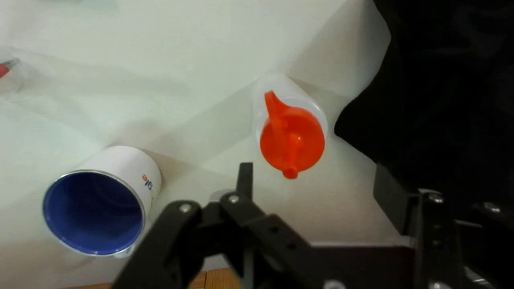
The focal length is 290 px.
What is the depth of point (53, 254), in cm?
40.5
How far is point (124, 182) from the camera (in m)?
0.284
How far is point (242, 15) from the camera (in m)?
0.323
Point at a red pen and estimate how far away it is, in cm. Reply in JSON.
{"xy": [6, 65], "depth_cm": 32.1}
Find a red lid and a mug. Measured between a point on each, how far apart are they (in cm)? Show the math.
Red lid: pixel (291, 137), depth ~ 18.0 cm
Mug: pixel (98, 198), depth ~ 36.7 cm
Difference in the image plane ~ 23.0 cm
Depth difference = 36.7 - 18.0 = 18.7 cm
Distance = sqrt(difference in the image plane**2 + depth difference**2) = sqrt(23.0**2 + 18.7**2) = 29.6 cm
